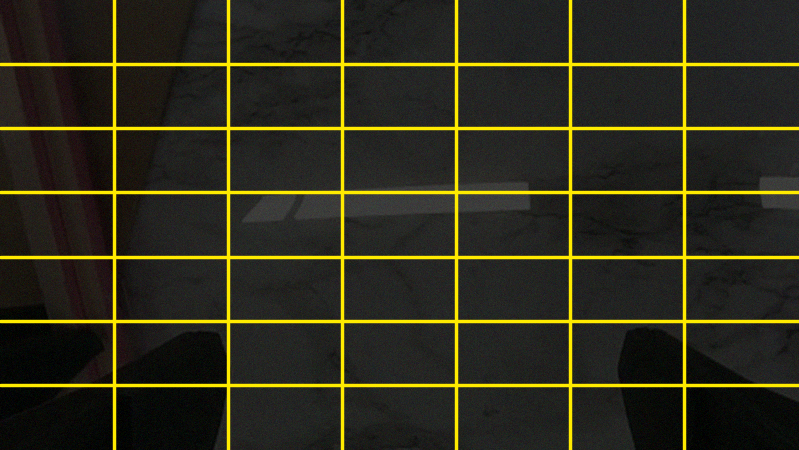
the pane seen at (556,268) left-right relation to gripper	Right
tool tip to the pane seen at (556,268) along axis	8.0 centimetres
